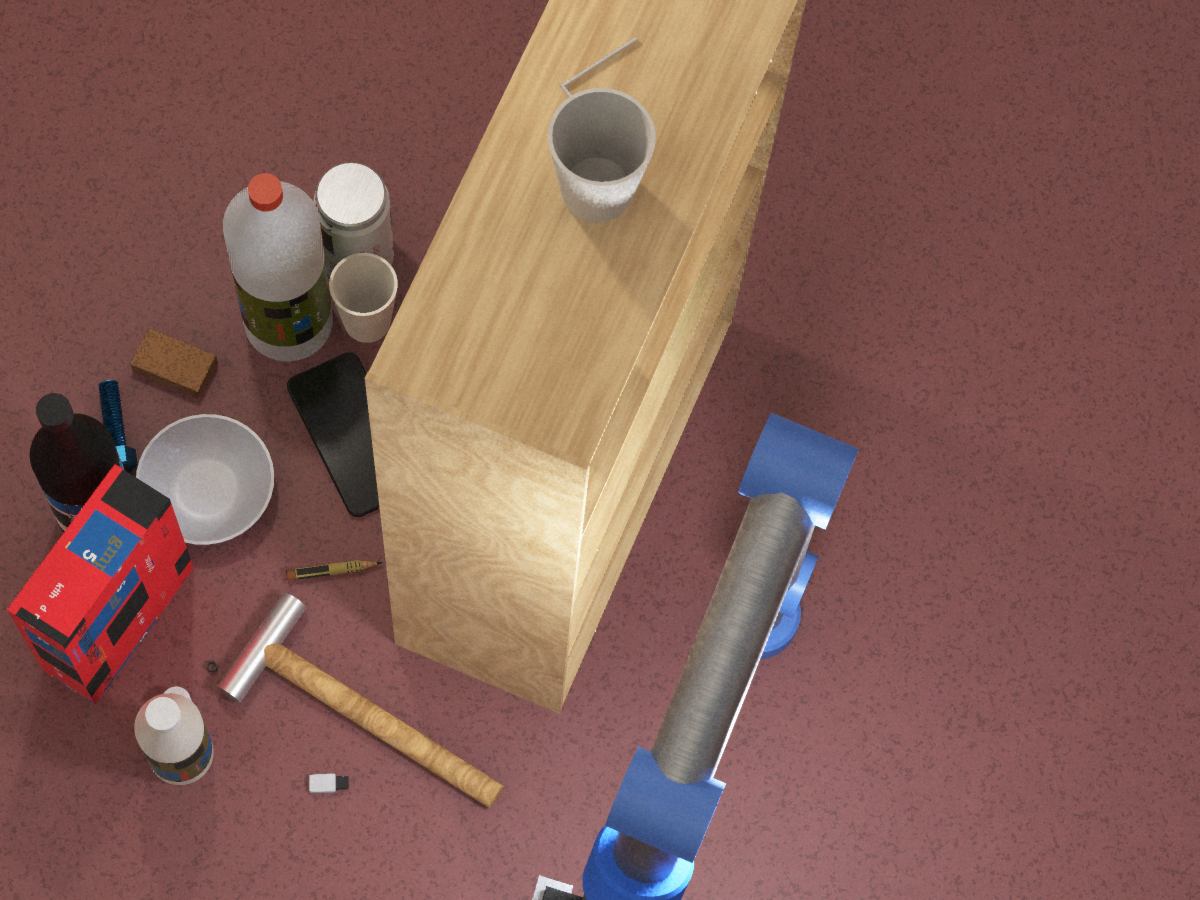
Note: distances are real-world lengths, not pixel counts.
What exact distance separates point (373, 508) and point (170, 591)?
0.209 meters

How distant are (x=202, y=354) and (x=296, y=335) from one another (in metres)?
0.103

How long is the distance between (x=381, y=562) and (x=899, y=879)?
57.4 centimetres

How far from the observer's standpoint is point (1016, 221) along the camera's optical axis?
9.137ft

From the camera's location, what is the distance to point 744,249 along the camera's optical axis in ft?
8.392

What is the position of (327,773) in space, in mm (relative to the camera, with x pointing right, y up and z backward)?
(-255, -303, -2571)

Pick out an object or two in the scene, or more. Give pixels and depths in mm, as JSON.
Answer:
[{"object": "bowl", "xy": [210, 475], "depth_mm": 2657}, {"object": "hex key", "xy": [594, 66], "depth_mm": 2020}]

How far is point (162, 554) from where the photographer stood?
2.506 metres

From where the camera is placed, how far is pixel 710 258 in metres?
2.364

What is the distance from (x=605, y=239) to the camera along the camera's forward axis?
77.89 inches

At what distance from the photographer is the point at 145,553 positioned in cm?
245.4

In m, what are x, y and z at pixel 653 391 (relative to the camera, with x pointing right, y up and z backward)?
(0.045, 0.049, -2.322)

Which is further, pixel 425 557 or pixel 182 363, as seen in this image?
pixel 182 363

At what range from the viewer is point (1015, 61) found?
2844 millimetres

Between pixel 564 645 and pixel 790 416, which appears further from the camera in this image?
pixel 790 416

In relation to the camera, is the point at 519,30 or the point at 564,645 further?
the point at 519,30

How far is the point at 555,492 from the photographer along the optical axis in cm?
199.4

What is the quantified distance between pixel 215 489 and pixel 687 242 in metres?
0.823
